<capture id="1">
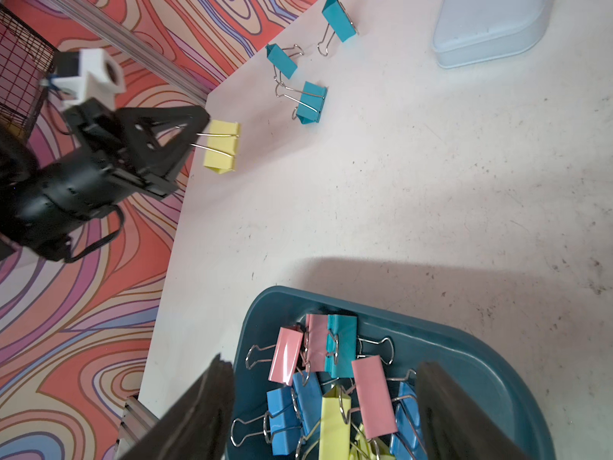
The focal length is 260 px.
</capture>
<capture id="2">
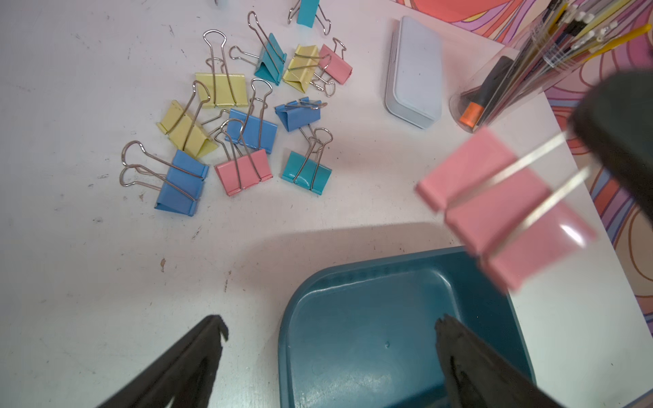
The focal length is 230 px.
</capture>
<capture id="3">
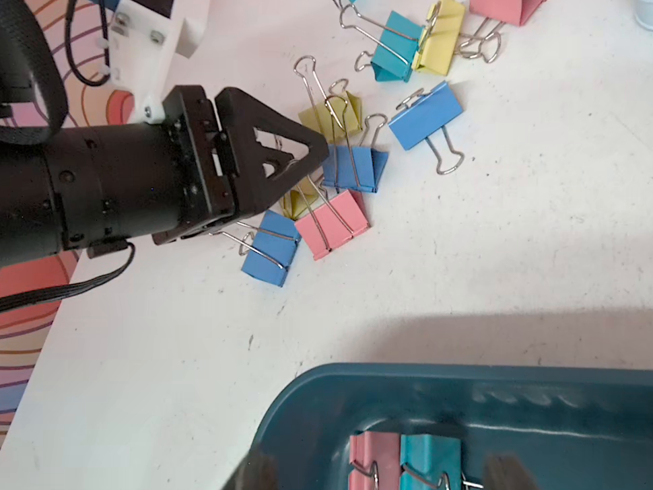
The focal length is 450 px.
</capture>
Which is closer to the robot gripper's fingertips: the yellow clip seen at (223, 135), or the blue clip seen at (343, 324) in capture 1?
The blue clip.
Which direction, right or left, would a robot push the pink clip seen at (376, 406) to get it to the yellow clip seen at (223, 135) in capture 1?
Left.
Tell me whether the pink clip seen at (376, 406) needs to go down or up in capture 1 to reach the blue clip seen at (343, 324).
Up.
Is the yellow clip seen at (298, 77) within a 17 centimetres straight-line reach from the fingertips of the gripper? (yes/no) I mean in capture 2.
No.
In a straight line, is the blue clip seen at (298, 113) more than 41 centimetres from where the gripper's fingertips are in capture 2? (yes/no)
No.
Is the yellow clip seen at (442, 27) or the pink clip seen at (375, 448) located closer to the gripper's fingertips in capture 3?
The pink clip.
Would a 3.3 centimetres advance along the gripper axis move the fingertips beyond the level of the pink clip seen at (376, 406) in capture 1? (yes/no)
No.
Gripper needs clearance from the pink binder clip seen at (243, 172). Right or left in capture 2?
Right.
